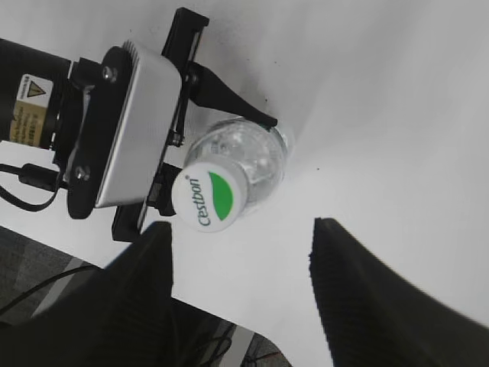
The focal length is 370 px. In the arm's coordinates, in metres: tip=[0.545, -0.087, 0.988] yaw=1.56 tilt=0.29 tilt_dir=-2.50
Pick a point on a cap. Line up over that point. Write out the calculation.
Cap: pixel (209, 196)
Spot straight below the gripper: (273, 173)
Error right in the image ~ -0.020 m
Error up in the image ~ 0.007 m (measured in the arm's xy plane; from this camera angle, the point appears below the landing spot)
Image right, in the arm's axes = (cos(yaw), sin(yaw)) = (cos(1.56), sin(1.56)) = (0.011, 1.000)
Image up, in the arm's axes = (-sin(yaw), cos(yaw)) = (-1.000, 0.011)
Move = error right * image right + error up * image up = -0.020 * (0.011, 1.000) + 0.007 * (-1.000, 0.011) = (-0.007, -0.020) m
Target = tip + move = (0.545, -0.087) + (-0.007, -0.020) = (0.538, -0.107) m
Length of the move = sqrt((-0.007)**2 + (-0.020)**2) = 0.021 m
Lined up to begin with (within 0.02 m)? 0.021 >= 0.02, so no
